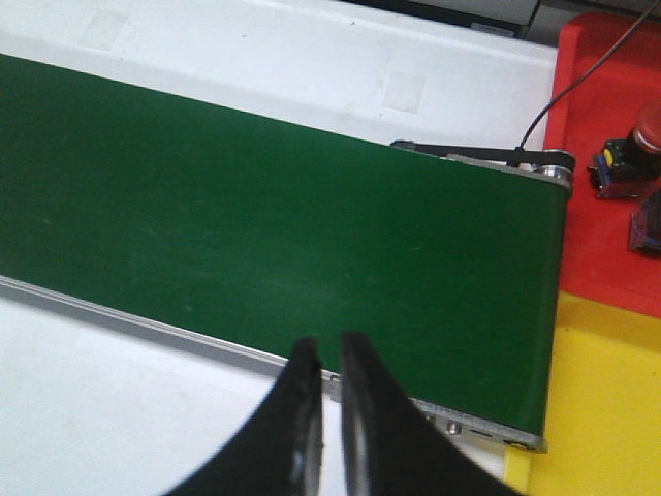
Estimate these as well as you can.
the spot at (x=618, y=220) distance from viewpoint = 37.7 centimetres
depth of the spot at (x=106, y=239) = 29.7 centimetres
deeper object, the spot at (x=262, y=473) vs the spot at (x=314, y=63) = the spot at (x=314, y=63)
the spot at (x=483, y=345) vs the spot at (x=44, y=404) nearer camera = the spot at (x=483, y=345)
